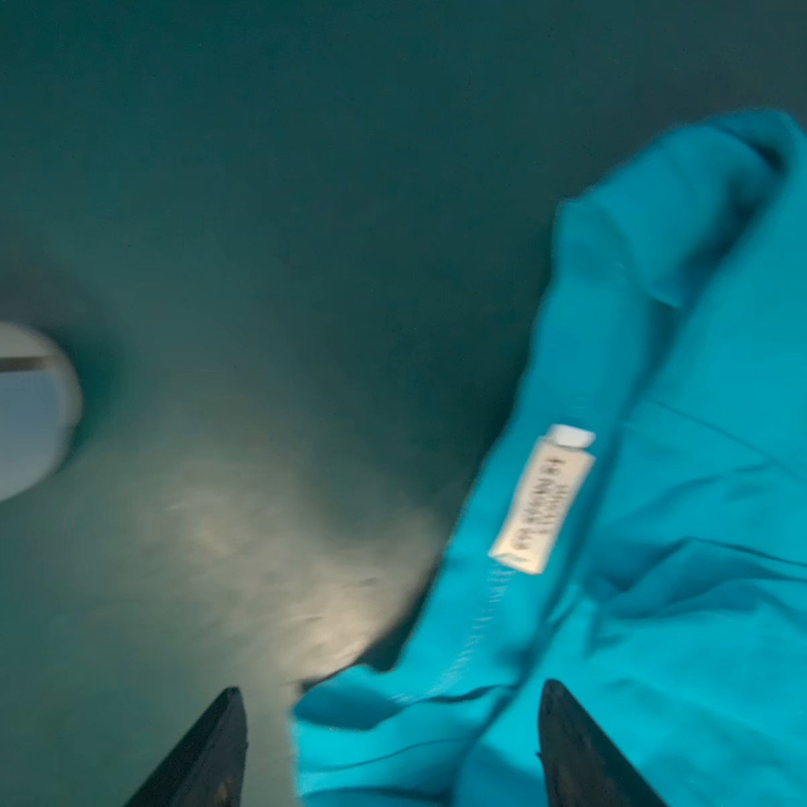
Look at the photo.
Prompt: Bucketing x into two bins where bin 0 is the right half, which does the part of the teal t-shirt located at x=781, y=606 fall in, column 1 or column 0?
(A) column 1 (B) column 0
Response: (B) column 0

Prompt: Which direction, right or left, would a camera pan that heads away from the teal t-shirt located at x=781, y=606?
(A) left (B) right
Response: (A) left

